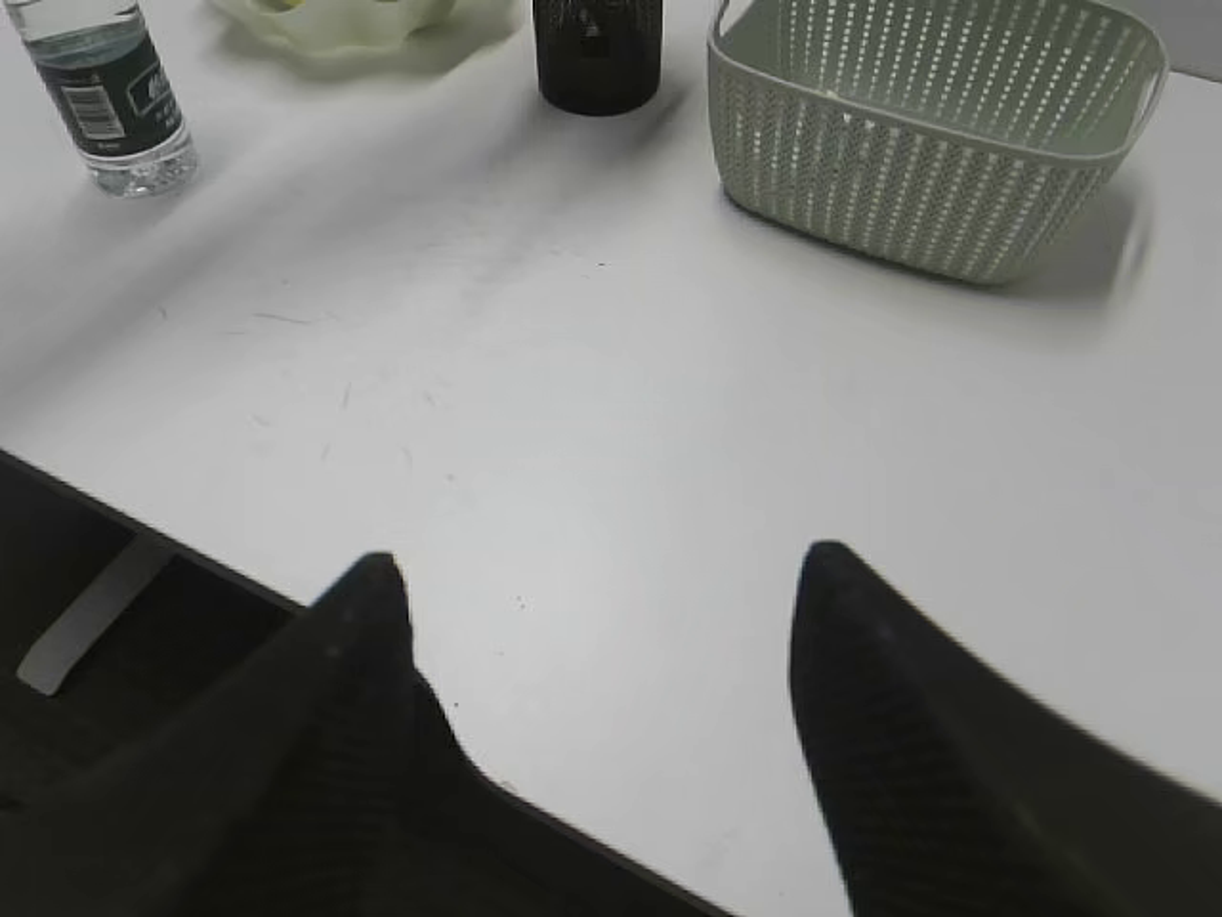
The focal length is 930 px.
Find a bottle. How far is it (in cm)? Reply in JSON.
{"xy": [90, 48], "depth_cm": 45.8}
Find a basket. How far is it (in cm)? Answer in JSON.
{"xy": [927, 134], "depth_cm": 41.6}
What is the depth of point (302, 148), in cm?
55.1
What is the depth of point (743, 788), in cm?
32.5
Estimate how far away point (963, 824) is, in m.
0.073
